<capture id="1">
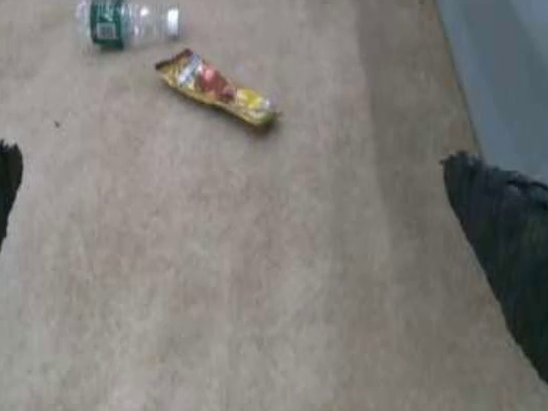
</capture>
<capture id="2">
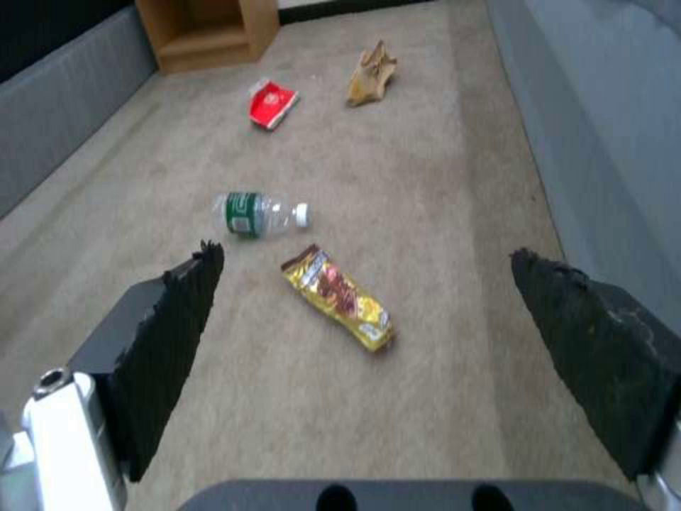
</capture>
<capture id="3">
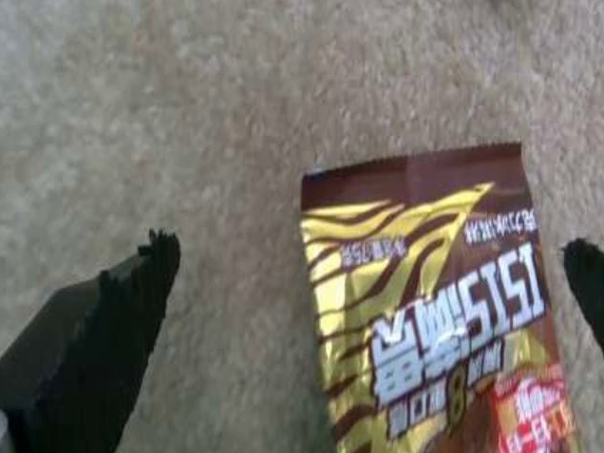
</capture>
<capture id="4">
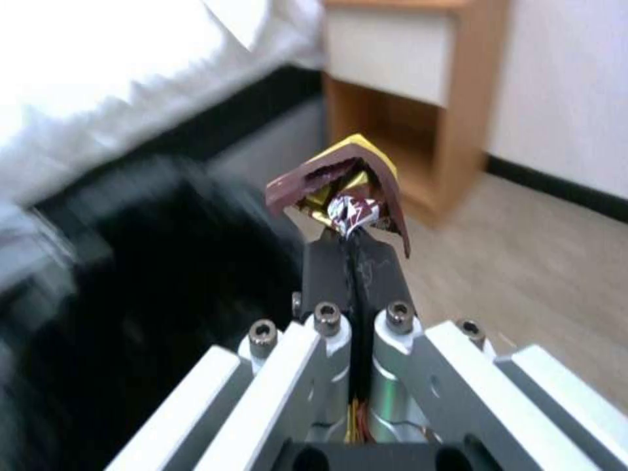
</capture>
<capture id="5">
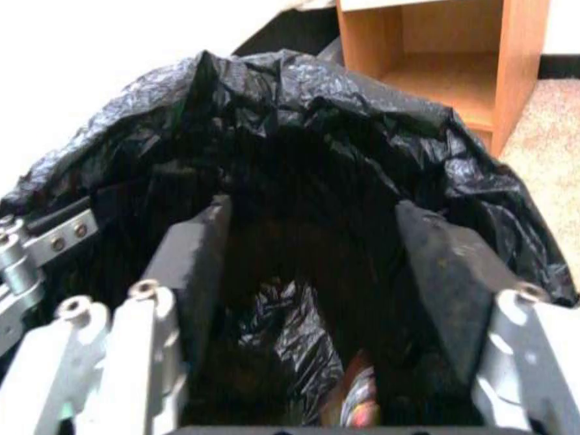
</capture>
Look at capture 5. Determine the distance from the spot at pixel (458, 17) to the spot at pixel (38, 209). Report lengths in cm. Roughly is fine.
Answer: 106 cm
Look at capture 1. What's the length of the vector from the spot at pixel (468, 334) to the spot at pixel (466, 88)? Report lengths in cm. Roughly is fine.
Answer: 27 cm
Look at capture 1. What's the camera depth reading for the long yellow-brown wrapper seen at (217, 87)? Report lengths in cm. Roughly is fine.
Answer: 72 cm
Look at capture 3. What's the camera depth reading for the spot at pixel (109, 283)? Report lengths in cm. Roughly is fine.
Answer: 10 cm
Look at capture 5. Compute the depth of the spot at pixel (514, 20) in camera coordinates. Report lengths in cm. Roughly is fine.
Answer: 61 cm
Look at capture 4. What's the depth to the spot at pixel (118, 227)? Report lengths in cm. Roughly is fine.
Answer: 27 cm
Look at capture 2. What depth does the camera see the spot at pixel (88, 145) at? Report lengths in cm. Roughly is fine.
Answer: 104 cm
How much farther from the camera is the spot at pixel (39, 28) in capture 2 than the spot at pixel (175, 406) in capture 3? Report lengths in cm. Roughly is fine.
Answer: 83 cm
